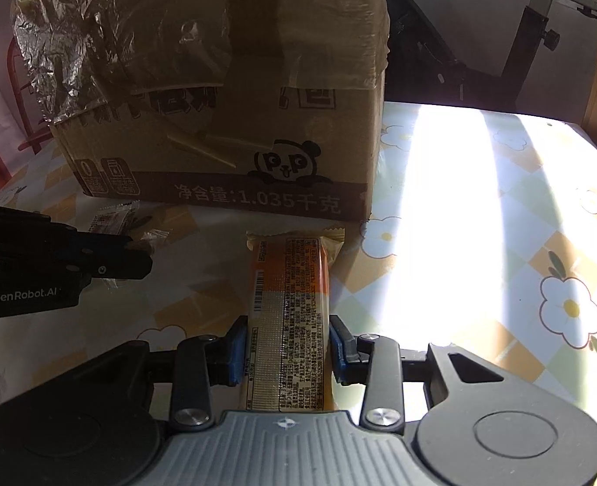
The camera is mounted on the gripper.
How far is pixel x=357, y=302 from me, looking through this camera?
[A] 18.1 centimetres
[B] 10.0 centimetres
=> A
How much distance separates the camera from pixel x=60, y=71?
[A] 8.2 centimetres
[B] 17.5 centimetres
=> B
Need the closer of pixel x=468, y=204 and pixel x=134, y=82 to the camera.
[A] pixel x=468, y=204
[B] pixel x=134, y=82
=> B
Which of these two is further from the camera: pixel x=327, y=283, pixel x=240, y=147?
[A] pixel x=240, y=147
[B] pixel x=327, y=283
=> A
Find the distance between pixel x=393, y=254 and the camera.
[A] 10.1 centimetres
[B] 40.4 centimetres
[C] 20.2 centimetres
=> C
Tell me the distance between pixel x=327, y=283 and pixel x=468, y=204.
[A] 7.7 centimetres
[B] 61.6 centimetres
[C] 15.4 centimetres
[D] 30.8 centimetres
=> C
